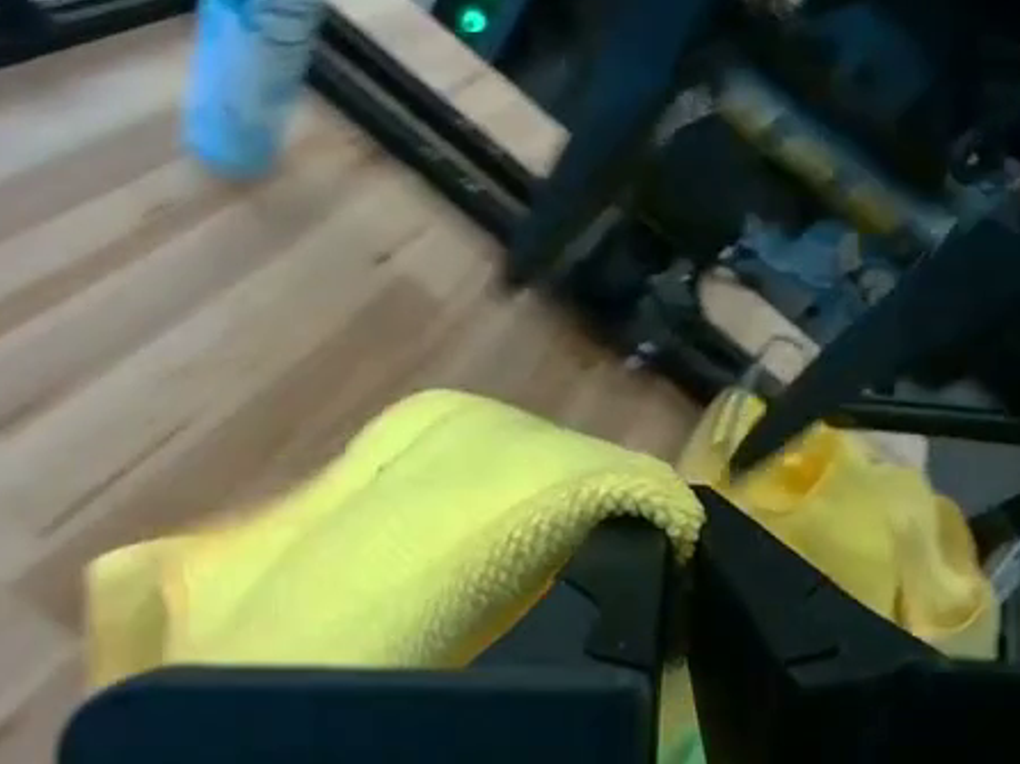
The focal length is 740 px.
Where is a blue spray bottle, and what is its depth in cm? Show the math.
Location: (259, 14)
Edges: (192, 65), (303, 81)
Span in the image = √((303 − 192)² + (81 − 65)²) = 112 px
Physical span ≈ 6.2 cm
Distance from the camera = focal length × physical span / span in the image = 740 × 6.2 / 112 = 41.0 cm
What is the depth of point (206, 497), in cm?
37.3
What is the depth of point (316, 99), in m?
0.56
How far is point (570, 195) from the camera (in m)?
0.16
